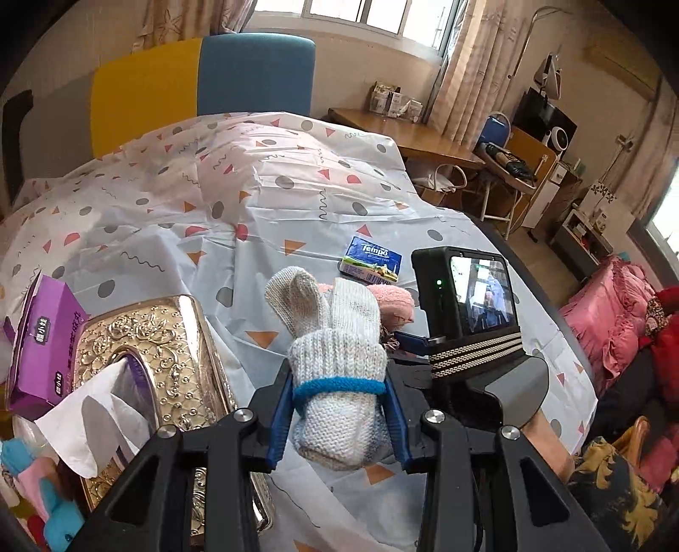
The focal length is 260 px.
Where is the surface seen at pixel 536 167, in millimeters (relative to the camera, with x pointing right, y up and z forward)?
(1410, 913, 1276)

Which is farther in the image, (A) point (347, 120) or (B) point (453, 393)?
(A) point (347, 120)

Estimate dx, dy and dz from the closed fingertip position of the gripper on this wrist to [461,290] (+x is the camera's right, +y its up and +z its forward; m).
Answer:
(0.071, 0.038, 0.007)

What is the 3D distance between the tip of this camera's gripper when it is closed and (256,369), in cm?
14.2

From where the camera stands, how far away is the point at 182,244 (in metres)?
0.315

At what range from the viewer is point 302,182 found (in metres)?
0.389

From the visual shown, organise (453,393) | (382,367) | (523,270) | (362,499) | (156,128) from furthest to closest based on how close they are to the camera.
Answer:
(156,128), (523,270), (362,499), (453,393), (382,367)

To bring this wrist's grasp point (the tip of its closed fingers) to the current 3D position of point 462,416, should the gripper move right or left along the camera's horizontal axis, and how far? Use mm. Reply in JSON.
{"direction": "right", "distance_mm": 67}

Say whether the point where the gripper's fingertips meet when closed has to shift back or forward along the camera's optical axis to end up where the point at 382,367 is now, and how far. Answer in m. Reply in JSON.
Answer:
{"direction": "back", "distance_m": 0.028}

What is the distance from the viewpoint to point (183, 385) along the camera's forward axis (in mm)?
124

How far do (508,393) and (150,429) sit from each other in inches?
7.58

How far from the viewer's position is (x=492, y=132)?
4.055 feet

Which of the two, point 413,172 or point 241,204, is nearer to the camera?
point 241,204

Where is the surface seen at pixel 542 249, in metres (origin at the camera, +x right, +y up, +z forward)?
(1.756, 0.410, 1.702)

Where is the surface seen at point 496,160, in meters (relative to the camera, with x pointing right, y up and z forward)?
(0.931, 0.798, 1.164)

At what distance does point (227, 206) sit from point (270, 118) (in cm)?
35.7

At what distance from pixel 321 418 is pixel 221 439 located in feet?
0.126

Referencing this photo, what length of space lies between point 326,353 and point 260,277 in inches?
8.80

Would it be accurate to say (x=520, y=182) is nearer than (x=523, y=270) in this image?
No

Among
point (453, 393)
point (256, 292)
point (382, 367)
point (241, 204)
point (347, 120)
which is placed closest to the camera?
point (382, 367)

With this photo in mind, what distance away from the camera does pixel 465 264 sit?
0.146m

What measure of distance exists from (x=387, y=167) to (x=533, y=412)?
684mm

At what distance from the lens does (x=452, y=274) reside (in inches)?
5.44

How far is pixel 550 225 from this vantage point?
1.793 m

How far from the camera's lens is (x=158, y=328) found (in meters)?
0.141

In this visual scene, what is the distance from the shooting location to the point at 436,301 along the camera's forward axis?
14.5 centimetres

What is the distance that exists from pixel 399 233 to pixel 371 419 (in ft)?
1.228
